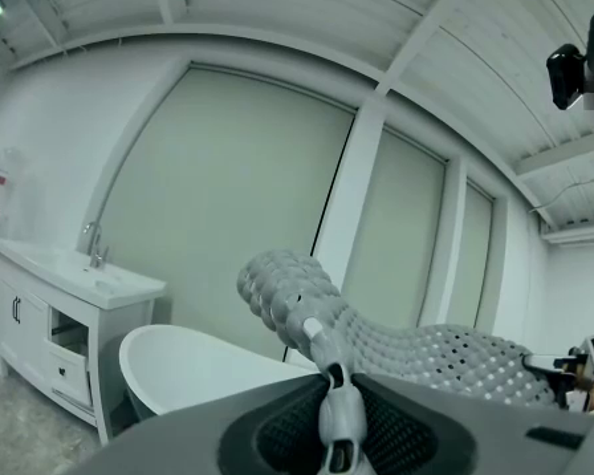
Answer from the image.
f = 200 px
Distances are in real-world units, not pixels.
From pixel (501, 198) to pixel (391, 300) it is 1.8 m.
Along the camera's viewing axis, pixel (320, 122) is 1.5 m out.
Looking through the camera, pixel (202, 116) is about 1.4 m away.
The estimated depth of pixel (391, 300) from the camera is 1.3 m.
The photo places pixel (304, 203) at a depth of 1.4 m.
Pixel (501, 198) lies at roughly 1.5 m from the camera.
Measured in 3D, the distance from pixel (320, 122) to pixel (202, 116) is 0.9 m.
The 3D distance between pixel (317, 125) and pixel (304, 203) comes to 0.7 m.
